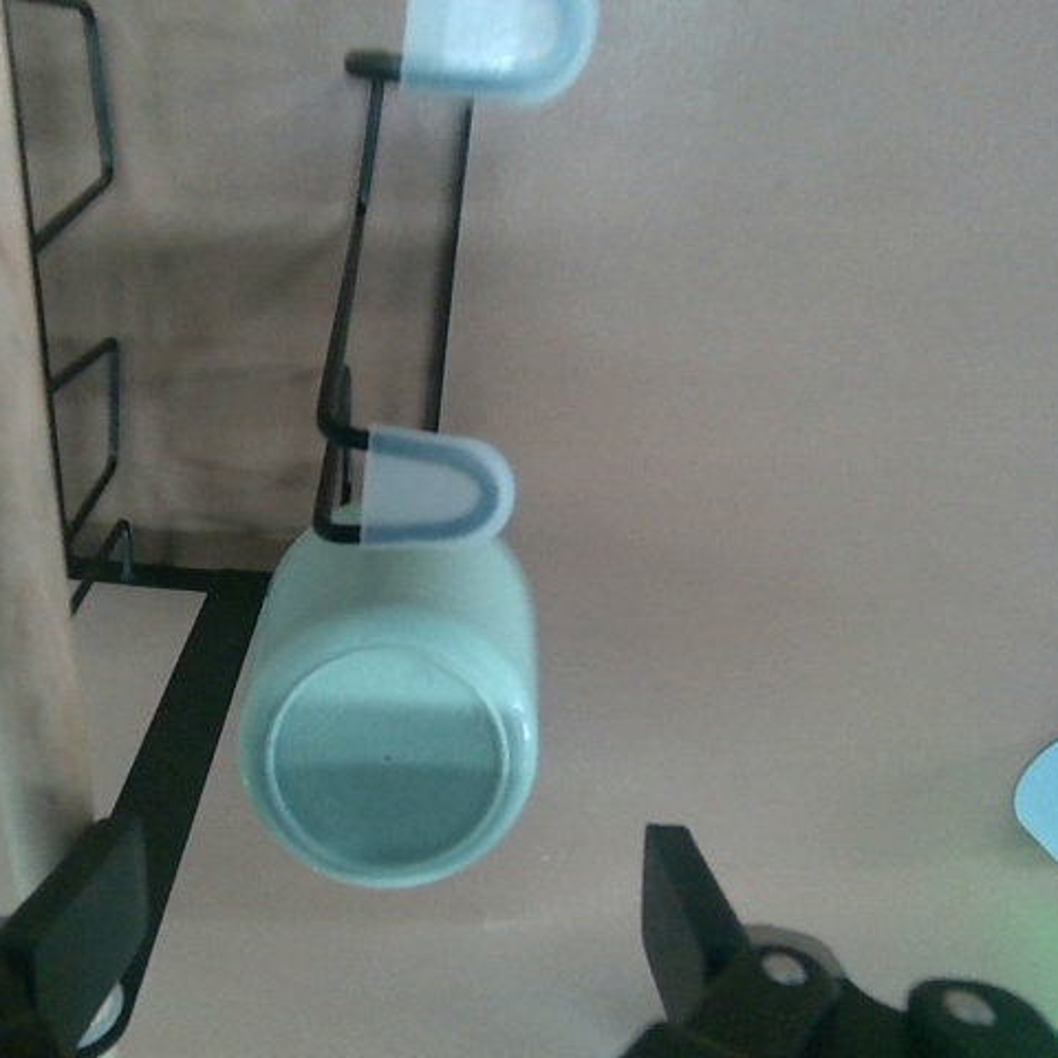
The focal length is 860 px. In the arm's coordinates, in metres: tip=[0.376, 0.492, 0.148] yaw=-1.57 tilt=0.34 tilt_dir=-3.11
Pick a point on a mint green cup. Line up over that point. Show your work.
Mint green cup: pixel (391, 717)
Where the gripper would land: (404, 780)
Offset right in the image ≈ -0.002 m
Offset up in the image ≈ 0.014 m
Image right, in the arm's axes = (cos(yaw), sin(yaw)) = (cos(-1.57), sin(-1.57)) = (0.001, -1.000)
Image up, in the arm's axes = (-sin(yaw), cos(yaw)) = (1.000, 0.001)
Move = offset right × image right + offset up × image up = -0.002 × (0.001, -1.000) + 0.014 × (1.000, 0.001) = (0.014, 0.002) m
Target = tip + move = (0.376, 0.492) + (0.014, 0.002) = (0.390, 0.494) m
Distance to move = √(0.014² + 0.002²) = 0.014 m
Lined up before the move (within 0.02 m)? 0.014 < 0.02, so yes
